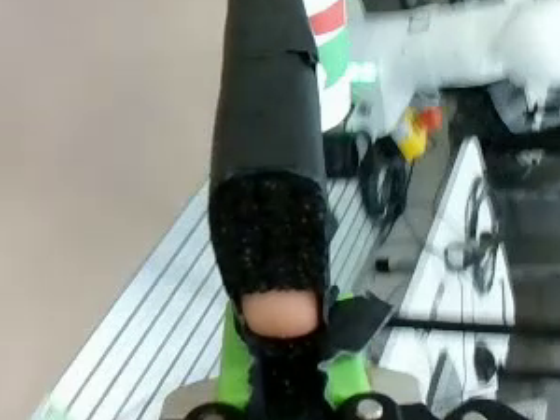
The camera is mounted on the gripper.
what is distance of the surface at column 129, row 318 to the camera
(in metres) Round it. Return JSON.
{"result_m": 0.58}
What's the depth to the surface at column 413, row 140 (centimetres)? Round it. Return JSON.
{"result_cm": 117}
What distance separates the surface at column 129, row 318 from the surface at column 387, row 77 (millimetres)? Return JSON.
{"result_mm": 595}
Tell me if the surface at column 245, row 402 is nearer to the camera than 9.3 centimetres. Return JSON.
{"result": false}
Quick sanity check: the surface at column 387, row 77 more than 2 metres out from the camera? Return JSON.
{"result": false}
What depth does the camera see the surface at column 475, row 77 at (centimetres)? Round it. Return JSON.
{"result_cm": 95}
